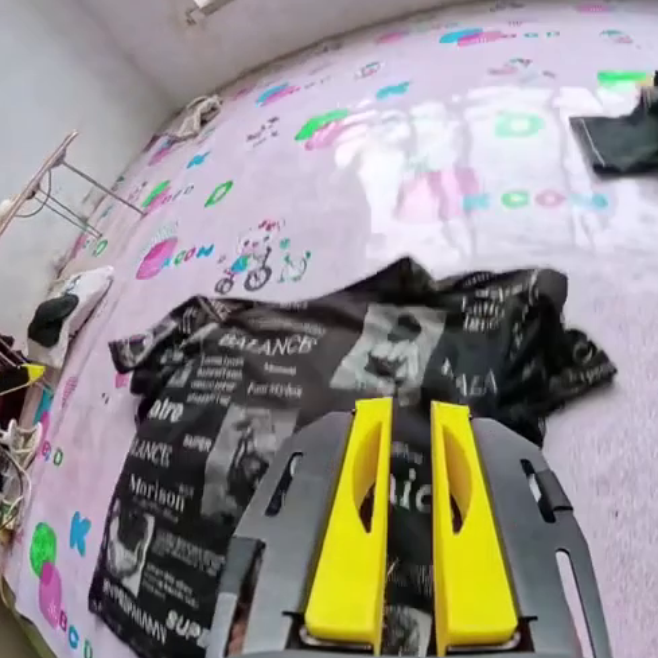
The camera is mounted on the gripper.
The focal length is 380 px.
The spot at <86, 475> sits 0.95 meters from the camera.
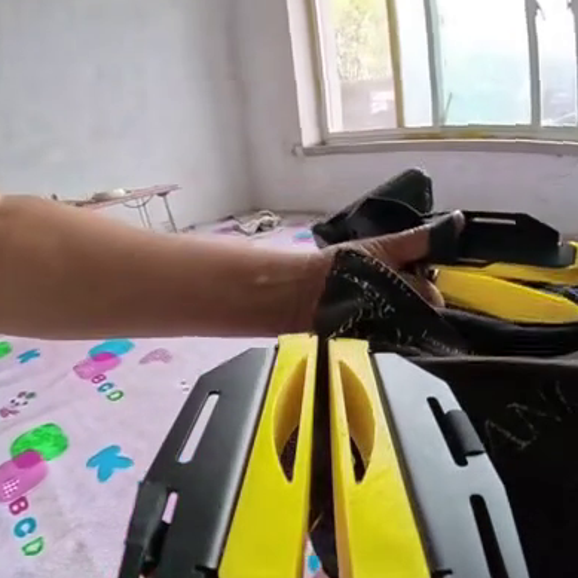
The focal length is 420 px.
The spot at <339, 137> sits 3.68 meters from the camera.
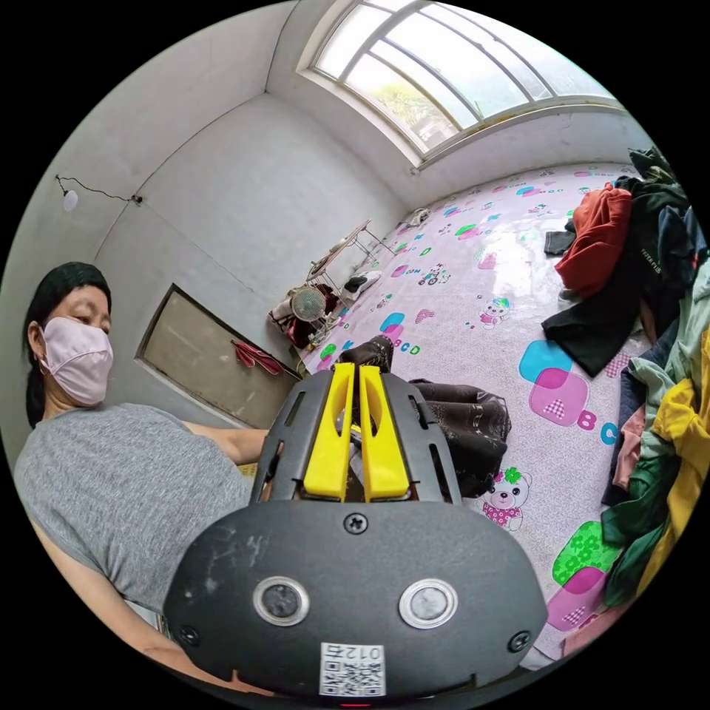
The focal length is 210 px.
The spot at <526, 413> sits 0.50 meters from the camera.
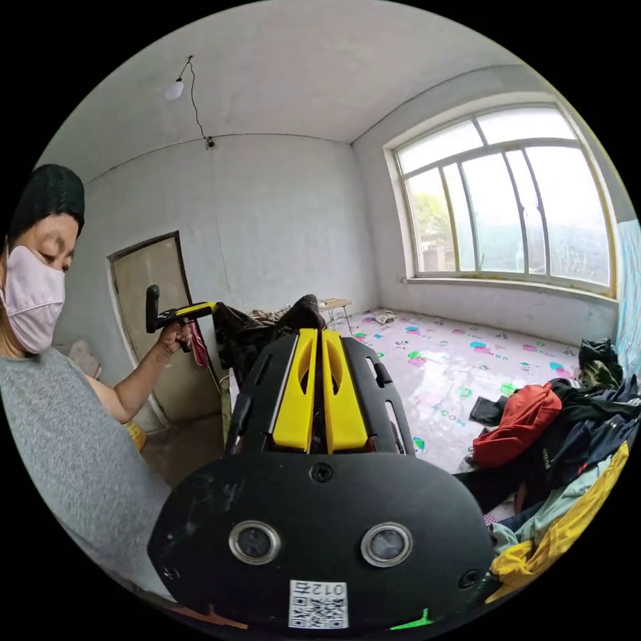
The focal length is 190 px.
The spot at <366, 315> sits 3.48 meters from the camera.
